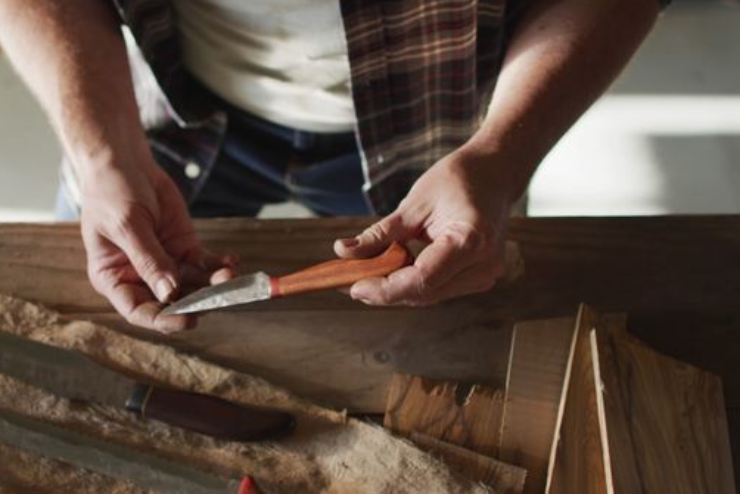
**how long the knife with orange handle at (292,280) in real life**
7.6 inches.

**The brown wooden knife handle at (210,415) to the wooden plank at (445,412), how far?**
7.2 inches.

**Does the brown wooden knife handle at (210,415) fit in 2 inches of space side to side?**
Yes.

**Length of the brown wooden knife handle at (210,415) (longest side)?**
5.0 inches.

